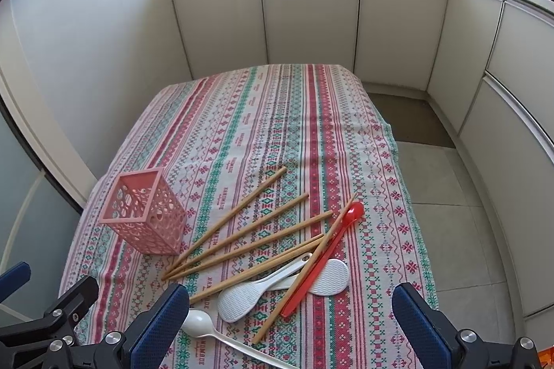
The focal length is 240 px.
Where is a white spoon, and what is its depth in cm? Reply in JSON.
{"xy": [237, 299], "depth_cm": 26.5}
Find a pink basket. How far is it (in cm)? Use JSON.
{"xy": [154, 226], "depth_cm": 24.6}
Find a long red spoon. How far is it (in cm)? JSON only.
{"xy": [355, 212], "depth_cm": 32.4}
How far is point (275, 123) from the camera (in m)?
0.455
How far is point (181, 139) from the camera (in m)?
0.448
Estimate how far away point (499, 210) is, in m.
0.570
